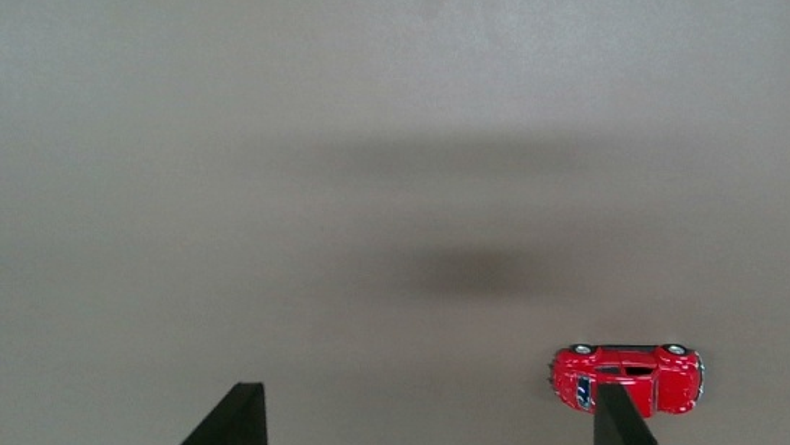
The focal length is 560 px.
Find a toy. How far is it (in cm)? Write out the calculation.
Position in the image: (675, 370)
Edges: (549, 380), (702, 380)
Span in the image = 702 - 549 = 153 px
Real span: about 10.1 cm
Depth = focal length * real span / span in the image = 560 * 10.1 / 153 = 37.0 cm
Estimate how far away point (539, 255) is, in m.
0.392
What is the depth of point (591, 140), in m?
0.372
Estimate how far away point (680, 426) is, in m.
0.406
